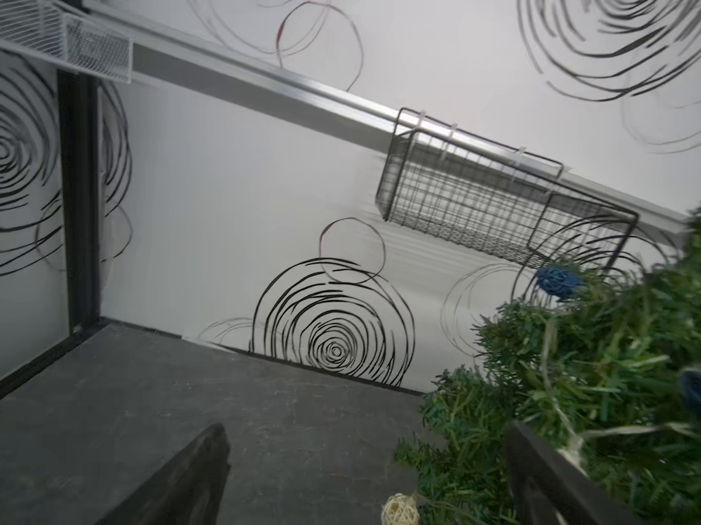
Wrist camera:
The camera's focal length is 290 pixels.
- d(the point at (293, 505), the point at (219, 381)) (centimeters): 20.5
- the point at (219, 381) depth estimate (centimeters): 45.9
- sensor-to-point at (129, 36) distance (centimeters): 36.4
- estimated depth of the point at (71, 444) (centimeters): 33.1
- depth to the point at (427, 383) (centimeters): 59.4
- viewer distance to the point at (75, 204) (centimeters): 45.8
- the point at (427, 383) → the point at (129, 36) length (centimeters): 68.0
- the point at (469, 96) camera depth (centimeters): 43.3
